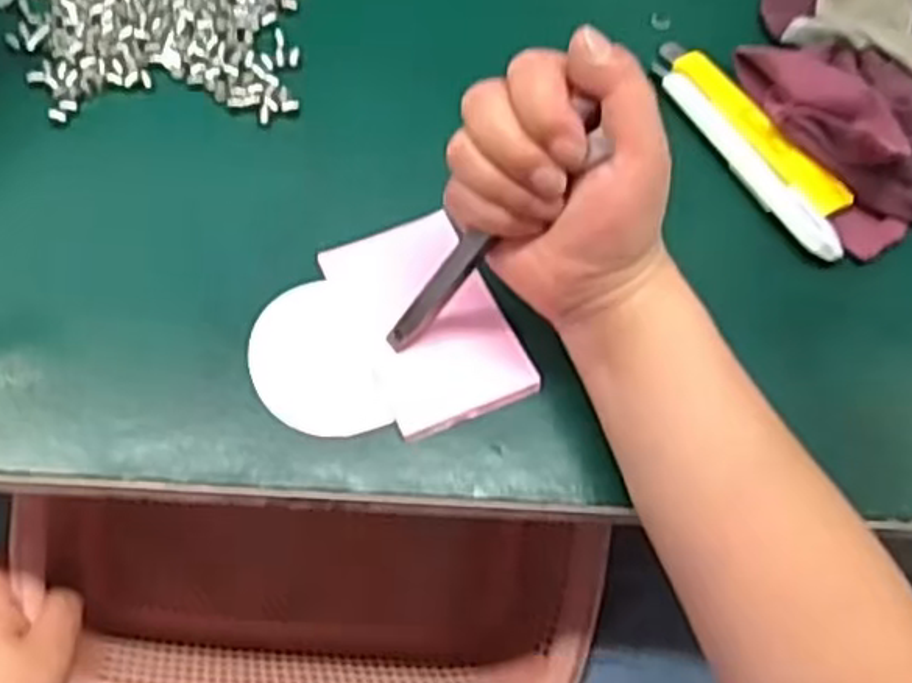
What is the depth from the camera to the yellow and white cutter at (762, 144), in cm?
50.0
